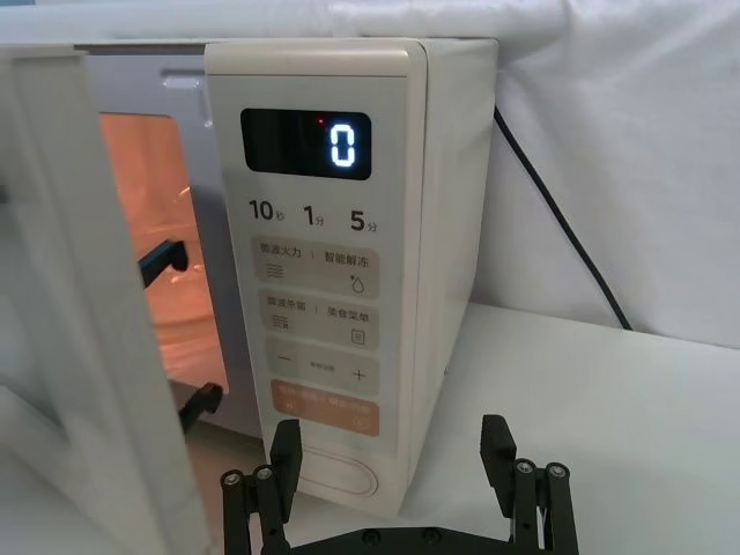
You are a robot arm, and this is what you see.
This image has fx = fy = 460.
- can see the button: True.
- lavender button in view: False.
